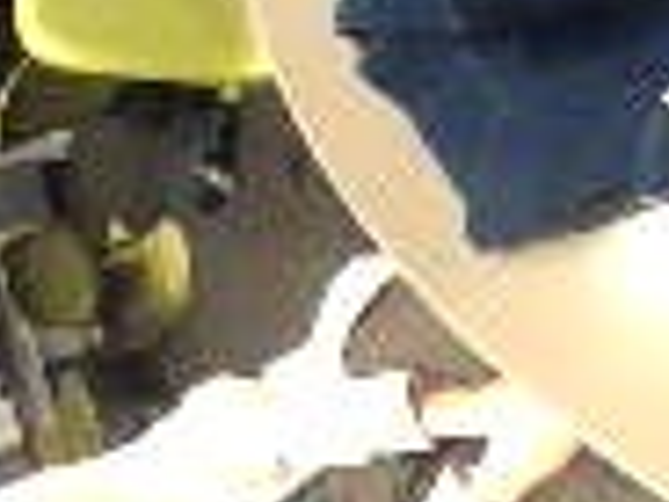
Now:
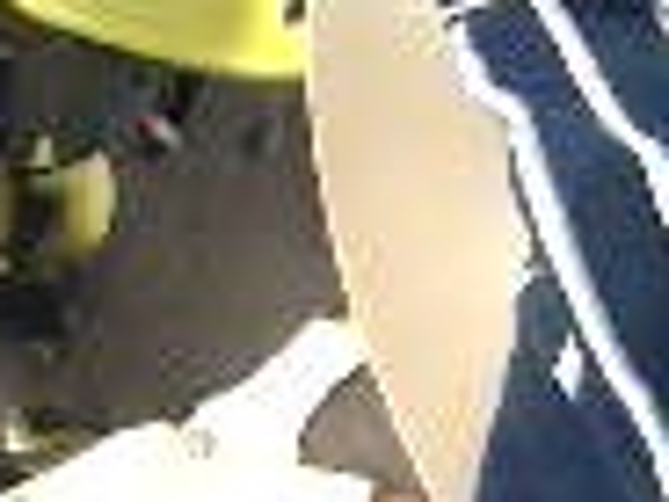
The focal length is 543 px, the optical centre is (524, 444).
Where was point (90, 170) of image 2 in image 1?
[162, 235]
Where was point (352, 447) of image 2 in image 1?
[396, 354]
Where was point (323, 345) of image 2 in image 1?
[359, 278]
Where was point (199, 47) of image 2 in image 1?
[213, 65]
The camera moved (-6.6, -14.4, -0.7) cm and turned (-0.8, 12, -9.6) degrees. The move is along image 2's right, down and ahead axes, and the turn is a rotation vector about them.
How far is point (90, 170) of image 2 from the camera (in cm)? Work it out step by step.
Same point in image 1: (162, 235)
Lens distortion: too large to triangulate
Estimated depth ~ 181.5 cm
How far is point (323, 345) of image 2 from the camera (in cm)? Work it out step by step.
Same point in image 1: (359, 278)
Lens distortion: too large to triangulate
Estimated depth ~ 59.4 cm
